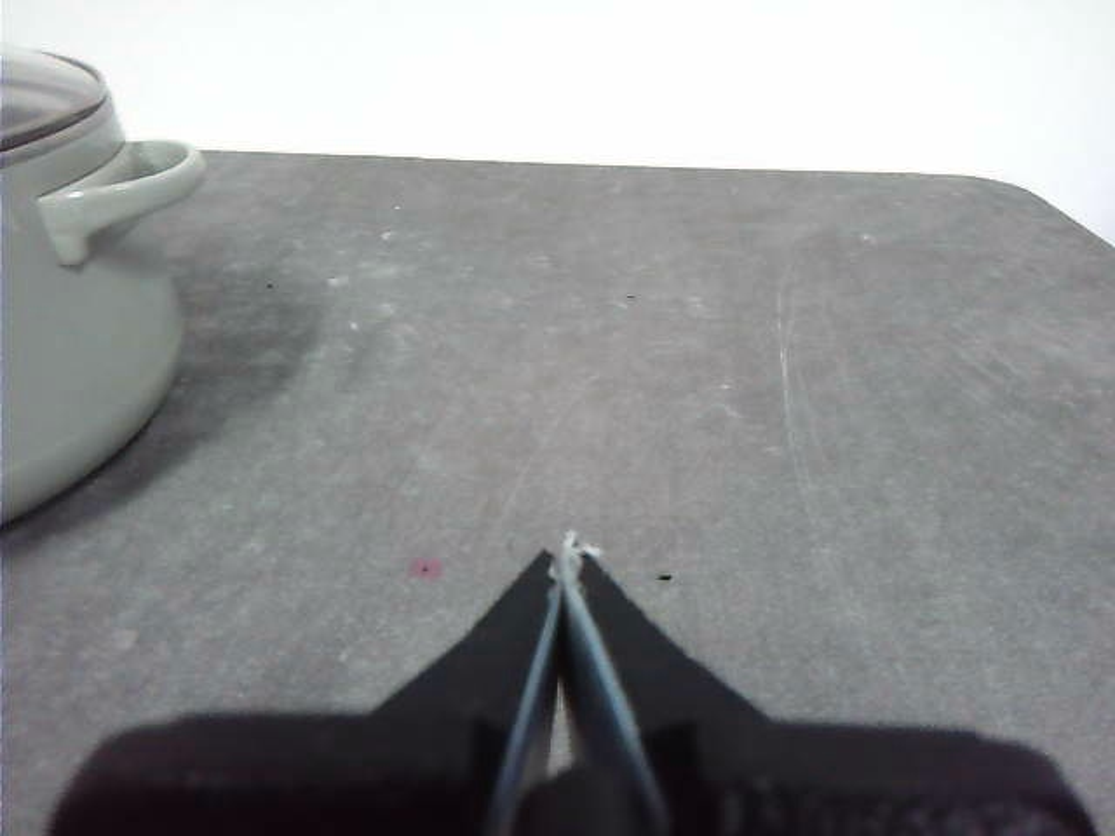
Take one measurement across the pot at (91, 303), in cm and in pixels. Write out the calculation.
Physical span ≈ 15.0 cm
Edges: (101, 80), (101, 460)
Span in the image = 460 - 80 = 380 px
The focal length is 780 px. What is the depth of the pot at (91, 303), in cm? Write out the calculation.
Depth = focal length * physical span / span in the image = 780 * 15.0 / 380 = 30.8 cm
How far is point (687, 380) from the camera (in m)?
0.411
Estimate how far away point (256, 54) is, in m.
0.655
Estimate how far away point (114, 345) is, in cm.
30.1
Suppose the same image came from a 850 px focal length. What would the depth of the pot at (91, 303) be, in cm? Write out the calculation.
Depth = focal length * physical span / span in the image = 850 * 15.0 / 380 = 33.6 cm
